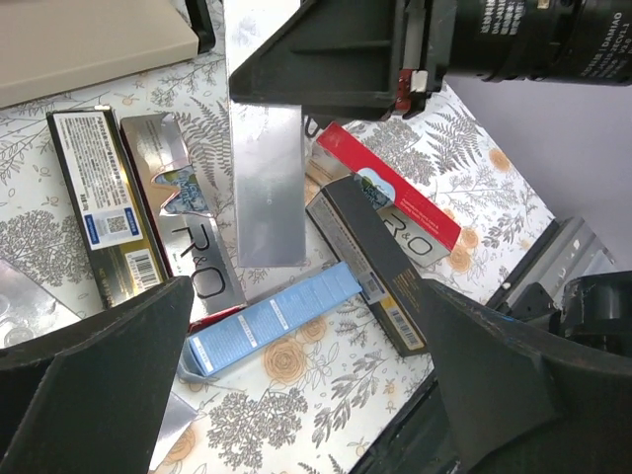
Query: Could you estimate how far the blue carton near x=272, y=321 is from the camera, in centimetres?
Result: Around 31.3 centimetres
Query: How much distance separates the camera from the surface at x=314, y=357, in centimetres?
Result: Around 35.4 centimetres
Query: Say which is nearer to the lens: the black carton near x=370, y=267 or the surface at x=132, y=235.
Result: The surface at x=132, y=235
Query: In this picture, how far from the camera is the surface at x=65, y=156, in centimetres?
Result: Around 29.3 centimetres
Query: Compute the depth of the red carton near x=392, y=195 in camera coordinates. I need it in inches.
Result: Around 16.0 inches
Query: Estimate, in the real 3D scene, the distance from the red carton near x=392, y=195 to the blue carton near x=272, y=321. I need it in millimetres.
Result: Around 187 millimetres
